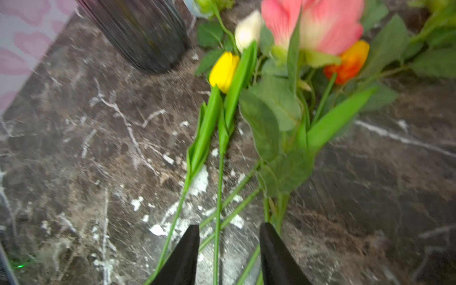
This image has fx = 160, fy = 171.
Input: To put the yellow tulip @ (224, 69) on the opposite side of the orange tulip @ (353, 57) in the camera's view, should it be moved right or left?
Output: right
Input: If you scanned the image starting at its left edge, which would you reach last, the yellow tulip @ (224, 69) or the orange tulip @ (353, 57)?
Output: the orange tulip
